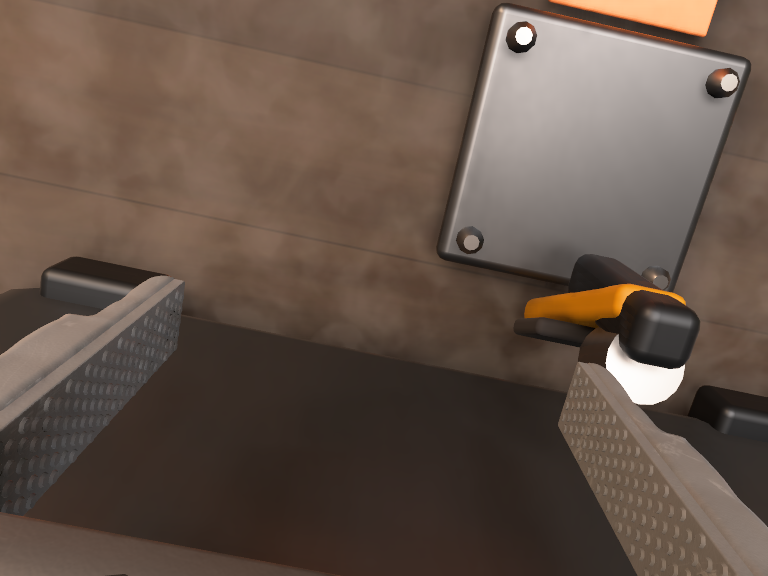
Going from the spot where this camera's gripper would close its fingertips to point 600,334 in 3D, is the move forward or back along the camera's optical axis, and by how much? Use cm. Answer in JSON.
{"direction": "forward", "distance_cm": 2.5}

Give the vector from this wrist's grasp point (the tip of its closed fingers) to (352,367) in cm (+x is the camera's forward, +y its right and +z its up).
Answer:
(10.7, -1.3, -1.8)

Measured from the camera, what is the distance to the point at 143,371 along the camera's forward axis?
0.177 meters

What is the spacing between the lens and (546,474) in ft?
0.831

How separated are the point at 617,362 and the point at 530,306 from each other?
10.9cm

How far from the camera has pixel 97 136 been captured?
0.330 m

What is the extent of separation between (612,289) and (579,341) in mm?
46

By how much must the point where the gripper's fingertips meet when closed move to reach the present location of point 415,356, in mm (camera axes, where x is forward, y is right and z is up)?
(154, 20, -17)

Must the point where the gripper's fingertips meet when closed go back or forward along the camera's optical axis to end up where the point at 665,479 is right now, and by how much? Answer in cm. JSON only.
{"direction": "back", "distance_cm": 6.7}

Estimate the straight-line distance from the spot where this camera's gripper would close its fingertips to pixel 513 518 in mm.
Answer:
76

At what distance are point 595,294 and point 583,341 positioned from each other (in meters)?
0.019

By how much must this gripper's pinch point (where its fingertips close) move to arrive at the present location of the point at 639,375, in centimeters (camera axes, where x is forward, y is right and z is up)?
(1.0, 9.0, -0.8)

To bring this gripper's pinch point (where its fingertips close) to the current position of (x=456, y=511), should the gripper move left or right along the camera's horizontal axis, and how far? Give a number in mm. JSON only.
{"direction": "right", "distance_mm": 27}

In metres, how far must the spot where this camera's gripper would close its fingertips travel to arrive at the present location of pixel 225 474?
0.064

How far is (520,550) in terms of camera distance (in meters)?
0.203

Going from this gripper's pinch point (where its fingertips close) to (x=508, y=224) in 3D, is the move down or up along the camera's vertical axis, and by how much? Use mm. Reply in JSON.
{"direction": "up", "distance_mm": 55}

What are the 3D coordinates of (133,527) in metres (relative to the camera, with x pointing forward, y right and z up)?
(0.177, -0.070, -0.067)

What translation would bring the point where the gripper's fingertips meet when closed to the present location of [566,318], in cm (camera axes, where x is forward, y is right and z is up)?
(6.4, 8.1, 0.9)

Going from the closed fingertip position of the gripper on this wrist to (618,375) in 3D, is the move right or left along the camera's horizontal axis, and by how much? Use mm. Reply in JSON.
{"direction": "right", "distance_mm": 83}

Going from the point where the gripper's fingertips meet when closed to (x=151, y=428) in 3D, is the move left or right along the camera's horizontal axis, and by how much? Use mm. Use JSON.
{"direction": "left", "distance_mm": 81}
